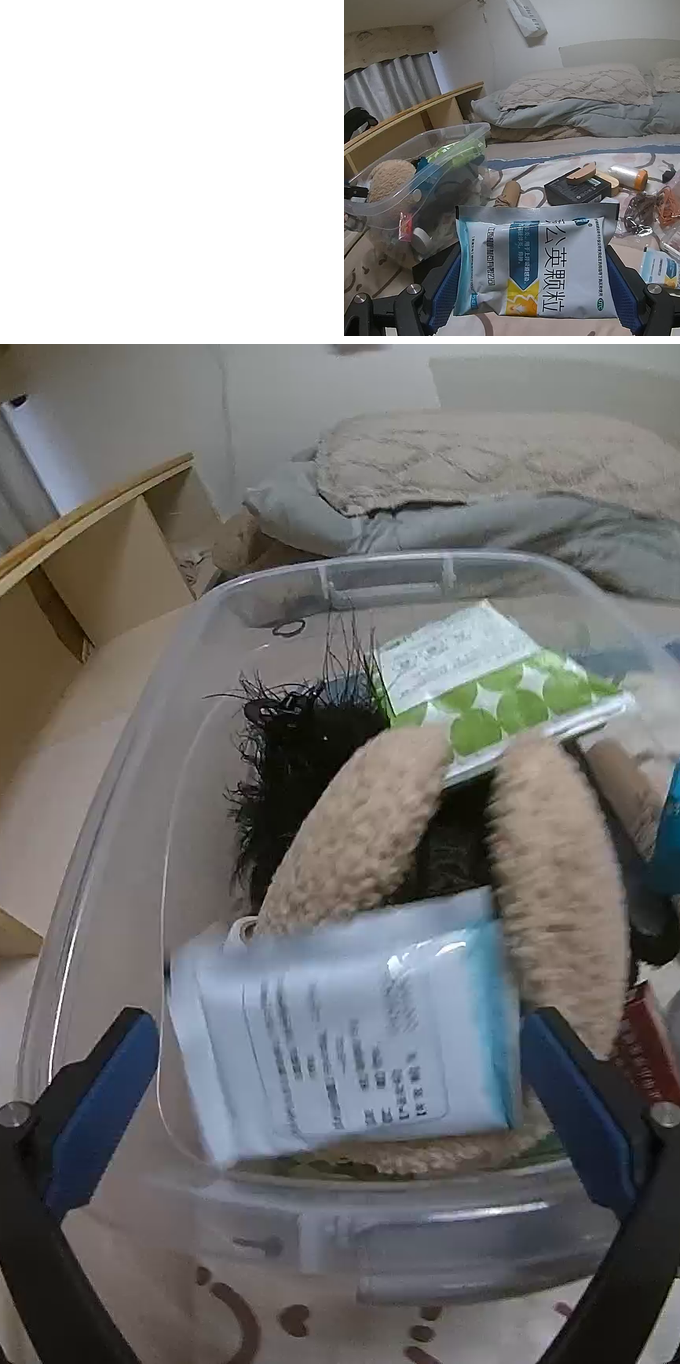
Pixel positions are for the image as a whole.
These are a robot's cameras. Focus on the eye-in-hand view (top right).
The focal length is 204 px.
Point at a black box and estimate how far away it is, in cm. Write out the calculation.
Position in the image: (575, 188)
Edges: (544, 188), (609, 183)
Size in the image = √((609 - 544)² + (188 - 183)²) = 65 px
True size ≈ 13.2 cm
Depth = focal length · true size / size in the image = 204 · 13.2 / 65 = 41.4 cm
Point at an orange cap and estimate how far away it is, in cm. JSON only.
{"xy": [640, 180], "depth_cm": 37.3}
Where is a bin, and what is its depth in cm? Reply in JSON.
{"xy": [427, 165], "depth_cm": 30.1}
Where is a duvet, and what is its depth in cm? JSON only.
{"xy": [632, 116], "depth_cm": 64.7}
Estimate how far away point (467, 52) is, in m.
1.093
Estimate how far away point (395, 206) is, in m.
0.249
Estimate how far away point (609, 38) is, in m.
0.837
